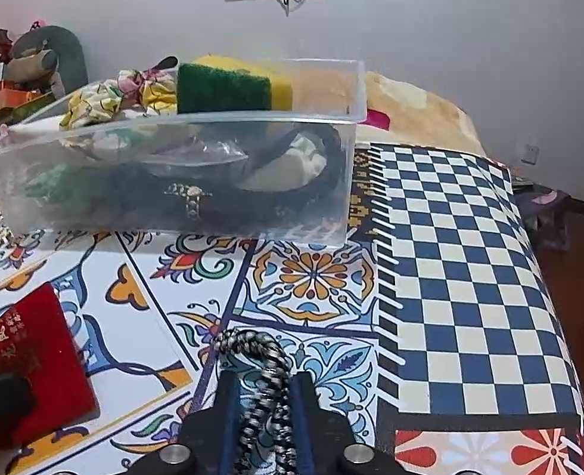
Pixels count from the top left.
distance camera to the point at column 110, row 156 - 17.9 centimetres
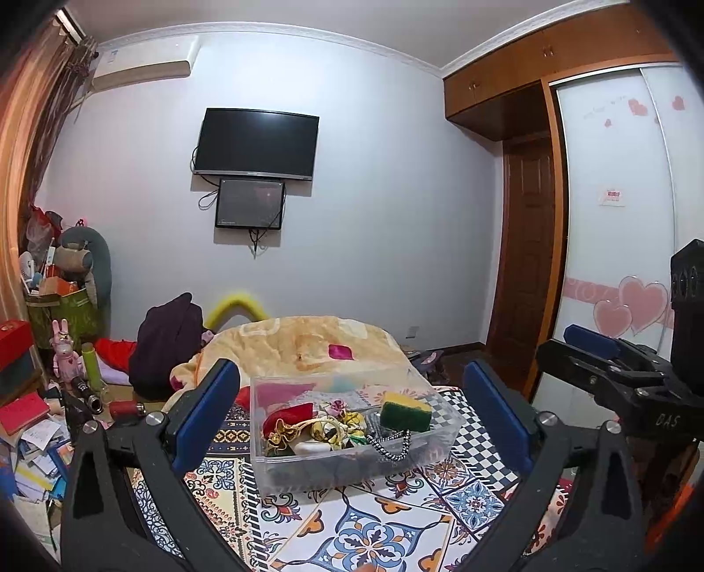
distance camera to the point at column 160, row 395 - 65.7 centimetres
